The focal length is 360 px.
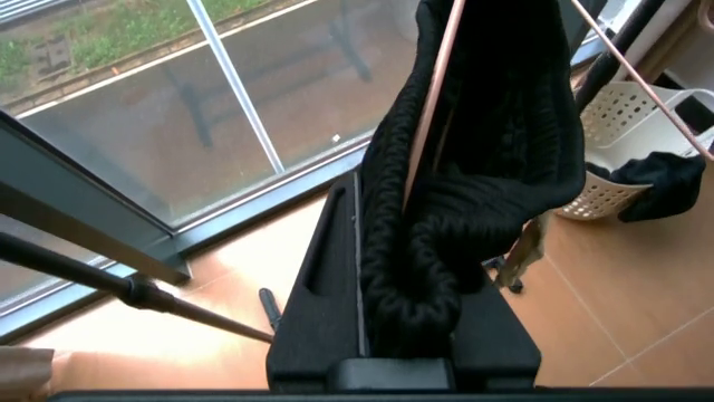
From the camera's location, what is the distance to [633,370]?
1084mm

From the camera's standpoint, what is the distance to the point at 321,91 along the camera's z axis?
1.197m

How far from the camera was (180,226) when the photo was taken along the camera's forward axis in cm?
140.5

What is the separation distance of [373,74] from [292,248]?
0.708 m

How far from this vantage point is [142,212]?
1258 mm

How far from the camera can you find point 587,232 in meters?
1.325

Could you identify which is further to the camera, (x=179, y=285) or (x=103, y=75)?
(x=179, y=285)

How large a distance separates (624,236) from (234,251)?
1.460 meters

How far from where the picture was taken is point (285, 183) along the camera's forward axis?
4.836 feet

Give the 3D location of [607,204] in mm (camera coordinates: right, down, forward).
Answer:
(820, 24, 1148)

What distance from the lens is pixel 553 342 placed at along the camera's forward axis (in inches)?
45.45

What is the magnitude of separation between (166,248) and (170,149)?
407 mm

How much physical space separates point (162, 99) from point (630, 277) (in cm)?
157.8

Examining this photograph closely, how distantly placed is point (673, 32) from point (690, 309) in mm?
892

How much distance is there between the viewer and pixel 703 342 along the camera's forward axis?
1091 mm

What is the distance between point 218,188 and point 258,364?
641 mm

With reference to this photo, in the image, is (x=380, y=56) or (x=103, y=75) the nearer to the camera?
(x=103, y=75)

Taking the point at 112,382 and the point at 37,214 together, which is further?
the point at 112,382

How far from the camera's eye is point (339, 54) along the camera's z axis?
3.626 ft

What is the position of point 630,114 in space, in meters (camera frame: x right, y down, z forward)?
(0.963, -0.285, 1.236)

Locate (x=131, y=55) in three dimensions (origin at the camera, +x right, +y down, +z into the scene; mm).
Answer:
(-506, -326, 829)
